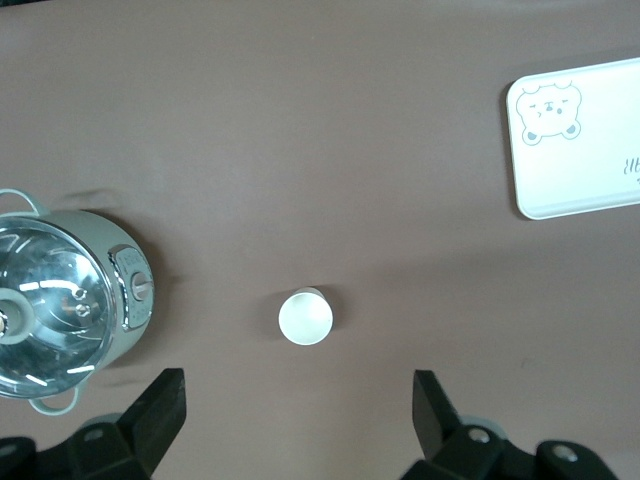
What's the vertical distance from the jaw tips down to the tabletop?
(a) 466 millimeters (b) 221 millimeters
(a)
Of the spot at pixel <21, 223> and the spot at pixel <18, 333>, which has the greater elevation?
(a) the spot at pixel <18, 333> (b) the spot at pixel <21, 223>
(a)
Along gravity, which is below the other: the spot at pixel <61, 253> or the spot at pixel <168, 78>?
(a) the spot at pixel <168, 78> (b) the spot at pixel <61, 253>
(a)
